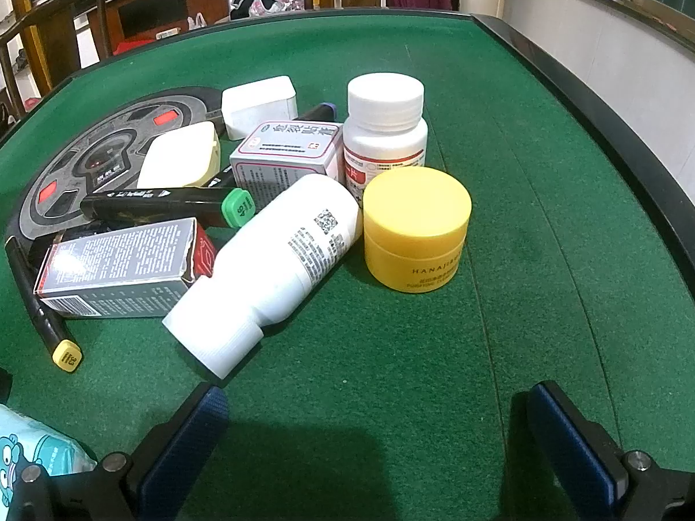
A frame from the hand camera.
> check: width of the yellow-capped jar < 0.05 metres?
yep
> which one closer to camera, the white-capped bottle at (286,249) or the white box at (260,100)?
the white-capped bottle
